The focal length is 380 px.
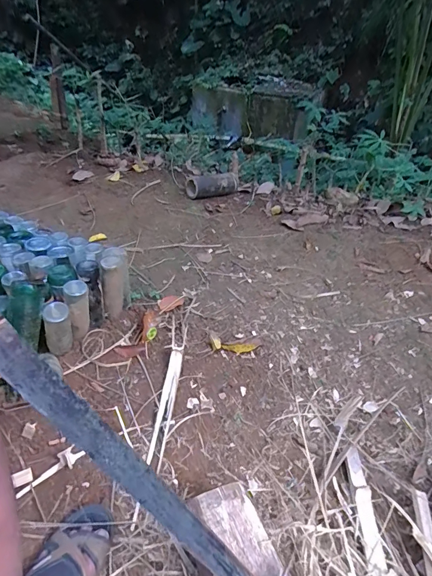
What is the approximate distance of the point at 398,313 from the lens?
4.123ft

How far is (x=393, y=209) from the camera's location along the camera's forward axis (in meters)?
1.908

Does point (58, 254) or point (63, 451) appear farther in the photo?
point (58, 254)

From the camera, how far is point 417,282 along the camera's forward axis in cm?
139.5

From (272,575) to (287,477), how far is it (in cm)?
24.6

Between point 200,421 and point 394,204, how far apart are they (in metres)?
1.574

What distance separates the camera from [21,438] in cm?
81.7

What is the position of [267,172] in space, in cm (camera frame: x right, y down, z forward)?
(36.5, -82.6, 274.0)

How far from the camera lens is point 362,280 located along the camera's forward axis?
1387 mm

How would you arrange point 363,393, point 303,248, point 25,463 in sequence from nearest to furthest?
1. point 25,463
2. point 363,393
3. point 303,248

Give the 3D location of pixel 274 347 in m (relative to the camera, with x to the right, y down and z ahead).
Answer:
(0.165, 0.169, 1.087)

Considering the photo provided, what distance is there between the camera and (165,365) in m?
1.011

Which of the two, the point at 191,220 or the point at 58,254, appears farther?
the point at 191,220

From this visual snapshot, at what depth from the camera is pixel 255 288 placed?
1316 mm

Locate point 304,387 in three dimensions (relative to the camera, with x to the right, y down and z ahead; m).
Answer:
(0.229, 0.259, 0.991)

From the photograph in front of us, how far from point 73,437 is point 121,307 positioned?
776mm

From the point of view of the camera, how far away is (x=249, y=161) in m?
2.616

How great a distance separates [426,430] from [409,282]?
24.77 inches

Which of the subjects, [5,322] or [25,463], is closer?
[5,322]

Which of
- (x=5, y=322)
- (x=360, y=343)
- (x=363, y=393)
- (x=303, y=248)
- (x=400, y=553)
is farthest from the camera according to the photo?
(x=303, y=248)

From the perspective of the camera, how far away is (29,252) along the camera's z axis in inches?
41.67

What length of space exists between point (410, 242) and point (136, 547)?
152.0 centimetres

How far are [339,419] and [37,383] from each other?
0.764 meters
